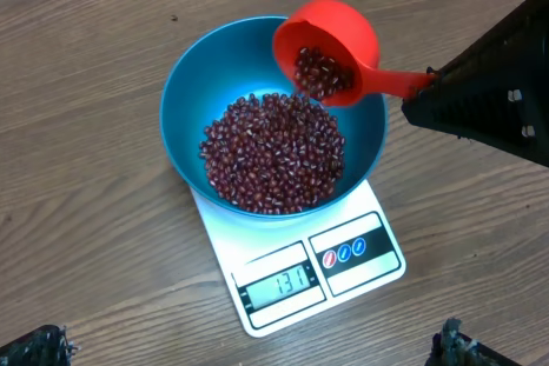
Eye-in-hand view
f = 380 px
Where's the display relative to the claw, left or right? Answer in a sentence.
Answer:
I'm going with right.
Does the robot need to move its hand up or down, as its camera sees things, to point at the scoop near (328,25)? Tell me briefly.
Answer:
Up.
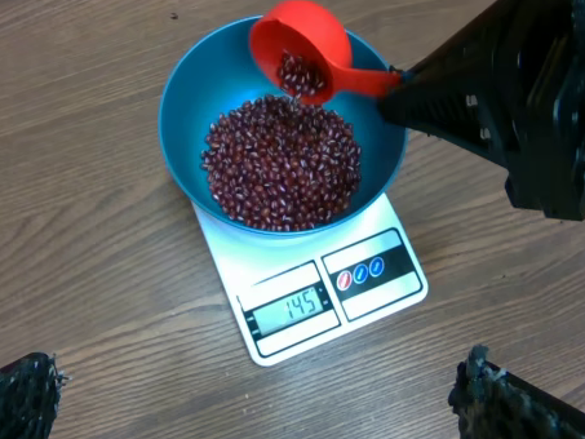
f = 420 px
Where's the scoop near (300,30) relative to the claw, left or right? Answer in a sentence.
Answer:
I'm going with right.
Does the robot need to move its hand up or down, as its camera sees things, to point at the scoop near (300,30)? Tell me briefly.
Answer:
Up.
